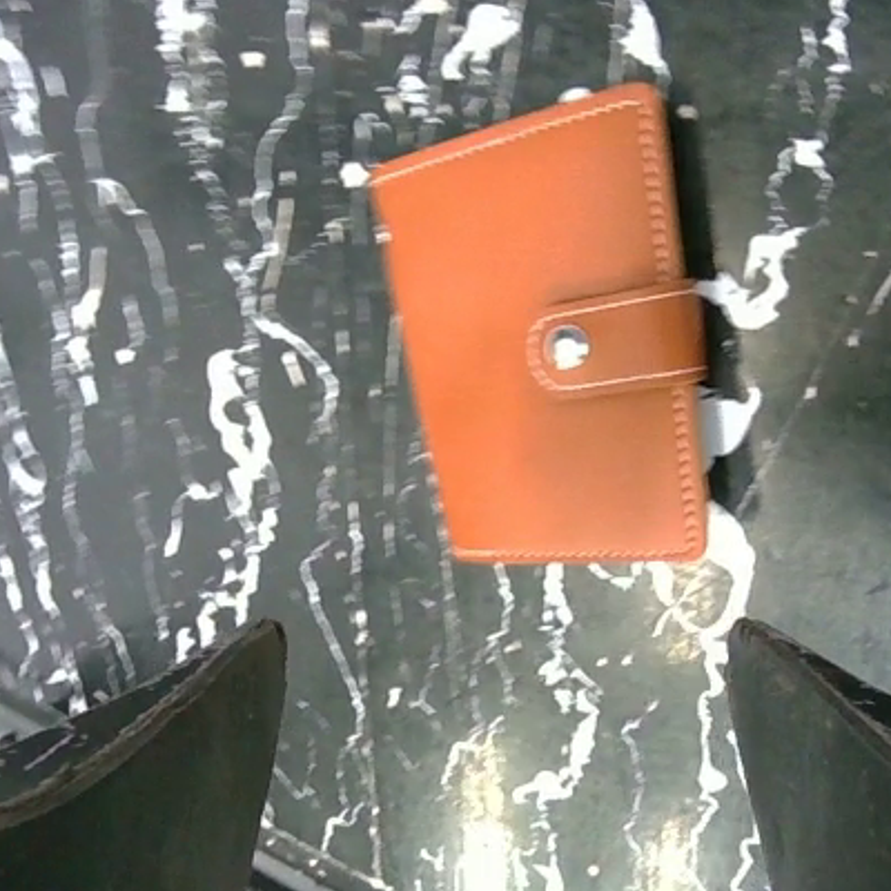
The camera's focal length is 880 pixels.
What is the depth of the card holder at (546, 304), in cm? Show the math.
Real span ≈ 10.3 cm
Opposite edges: (512, 122), (593, 560)
Apparent span = √((593 − 512)² + (560 − 122)²) = 445 px
Distance = focal length × real span / apparent span = 880 × 10.3 / 445 = 20.4 cm
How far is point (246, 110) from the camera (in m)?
0.257
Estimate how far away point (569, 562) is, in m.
0.241
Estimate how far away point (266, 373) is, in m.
0.286
